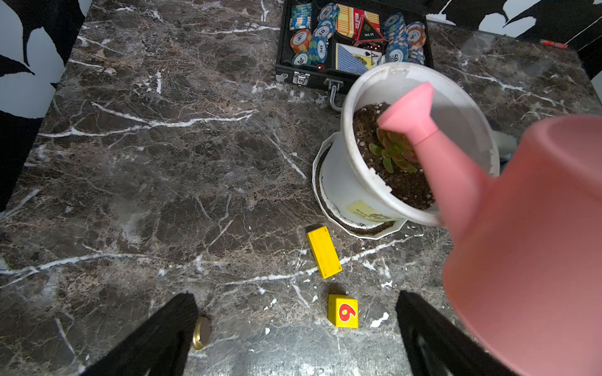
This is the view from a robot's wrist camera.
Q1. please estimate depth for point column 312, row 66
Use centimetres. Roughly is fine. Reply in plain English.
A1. The distance between the lens and point column 312, row 66 is 34 cm.

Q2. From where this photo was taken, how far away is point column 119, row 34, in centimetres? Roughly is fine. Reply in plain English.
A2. Point column 119, row 34 has a depth from the camera of 35 cm.

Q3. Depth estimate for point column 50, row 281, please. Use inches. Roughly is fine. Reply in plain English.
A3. From the viewpoint of this photo, point column 50, row 281 is 9 in away.

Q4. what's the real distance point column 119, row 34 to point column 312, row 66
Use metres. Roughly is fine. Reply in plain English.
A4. The distance from point column 119, row 34 to point column 312, row 66 is 0.32 m.

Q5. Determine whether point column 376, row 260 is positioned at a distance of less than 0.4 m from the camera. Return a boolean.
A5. true

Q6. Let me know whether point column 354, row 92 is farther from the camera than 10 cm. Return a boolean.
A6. true

